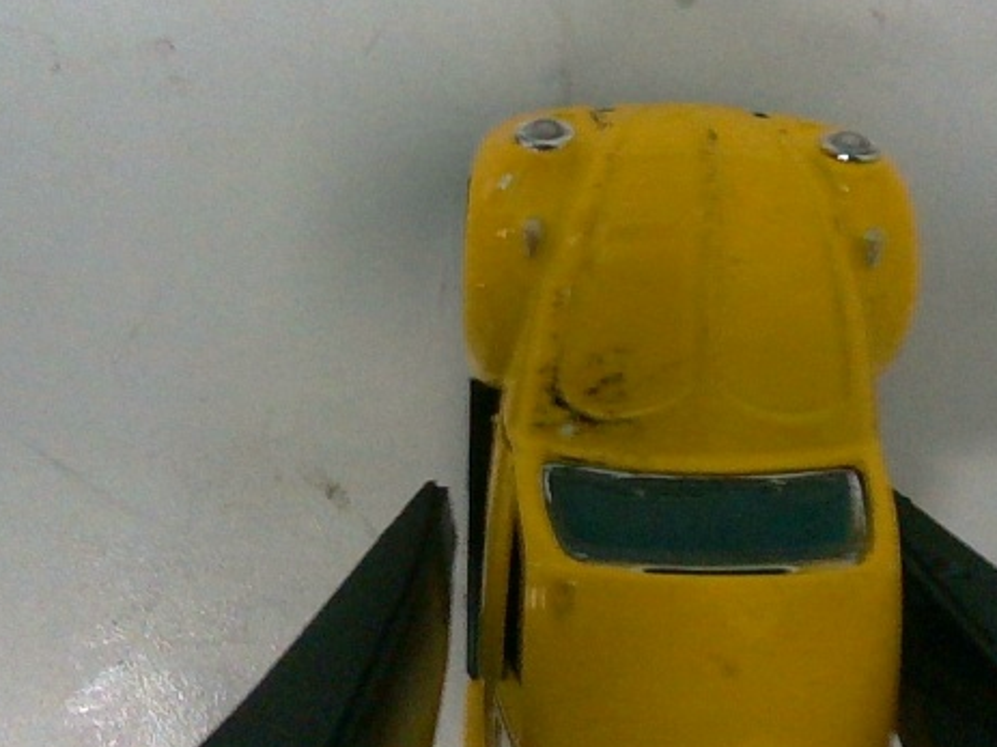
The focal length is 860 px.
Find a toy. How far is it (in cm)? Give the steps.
Pixel: (692, 276)
Edges: (492, 456), (881, 456)
Size in pixels = 881 − 492 = 389 px
True size ≈ 3.6 cm
Depth = focal length × true size ÷ size in pixels = 860 × 3.6 ÷ 389 = 8.0 cm
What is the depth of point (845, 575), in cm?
7.3
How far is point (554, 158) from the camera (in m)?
0.08
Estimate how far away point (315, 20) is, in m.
0.10
